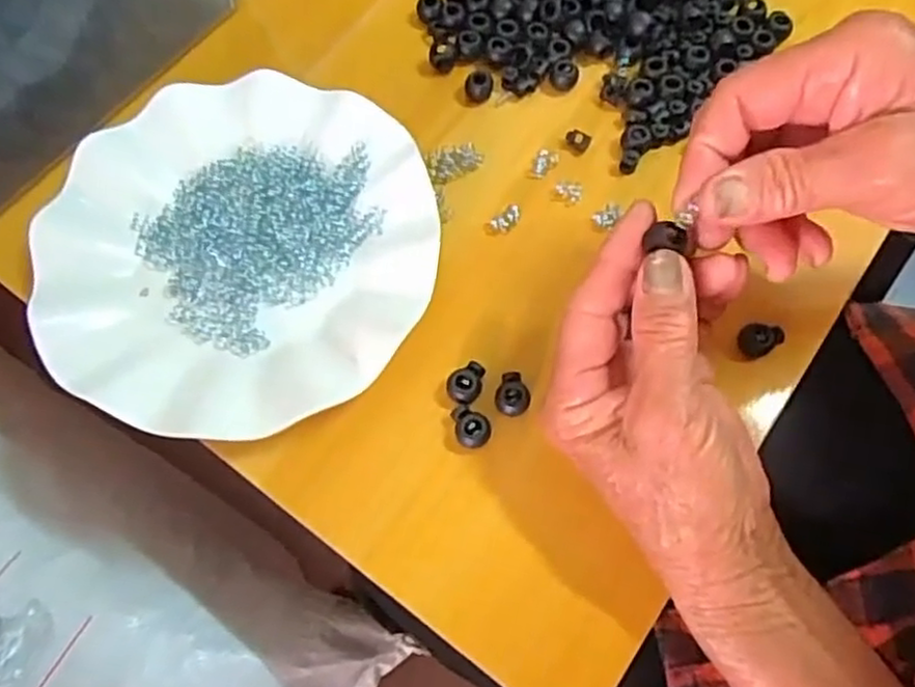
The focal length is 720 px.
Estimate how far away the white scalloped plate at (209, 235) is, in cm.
34.0
